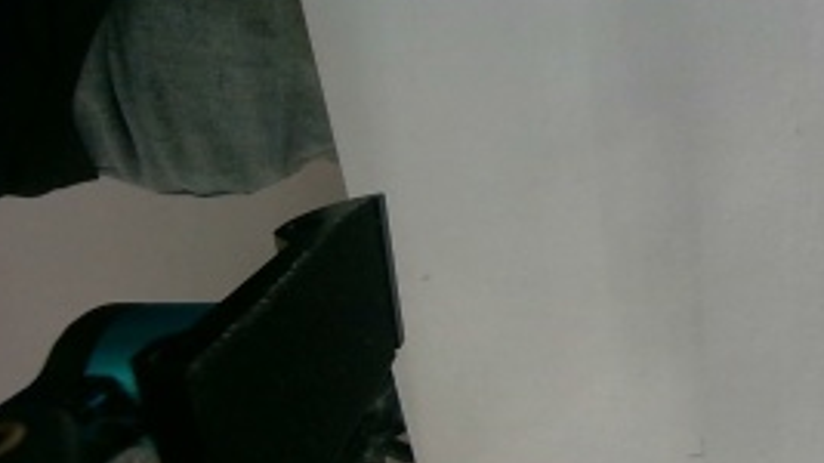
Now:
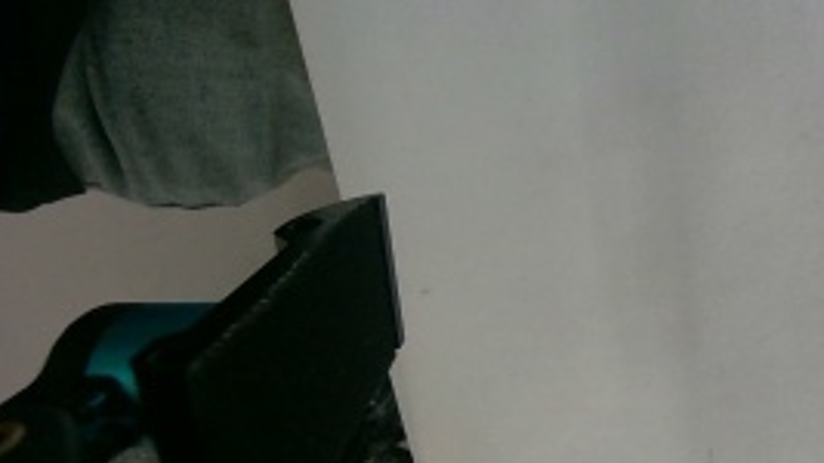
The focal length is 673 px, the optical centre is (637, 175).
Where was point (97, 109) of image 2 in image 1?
[116, 94]
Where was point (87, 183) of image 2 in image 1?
[102, 168]
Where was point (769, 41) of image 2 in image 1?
[768, 37]
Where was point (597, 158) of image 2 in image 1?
[598, 148]
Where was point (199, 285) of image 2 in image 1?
[203, 279]
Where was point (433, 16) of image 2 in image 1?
[442, 7]
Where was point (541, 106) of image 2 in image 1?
[545, 96]
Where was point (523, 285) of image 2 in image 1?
[523, 271]
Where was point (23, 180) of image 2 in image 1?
[43, 162]
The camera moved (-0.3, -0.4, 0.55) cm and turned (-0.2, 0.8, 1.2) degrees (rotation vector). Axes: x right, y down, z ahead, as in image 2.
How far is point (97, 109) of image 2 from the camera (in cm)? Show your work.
Match in image 1: (116, 94)
Lens distortion: small
Corrected for the turn = (116, 94) rotated by (0.2, -0.8, -1.2) degrees = (99, 102)
Parallax in y = 102 - 109 = -7 px, too small to triangulate
Estimated depth ≈ 30.8 cm
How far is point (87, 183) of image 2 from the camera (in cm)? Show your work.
Match in image 1: (102, 168)
Lens distortion: small
Corrected for the turn = (102, 168) rotated by (0.2, -0.8, -1.2) degrees = (86, 177)
Parallax in y = 177 - 183 = -6 px, too small to triangulate
Estimated depth ≈ 35.1 cm
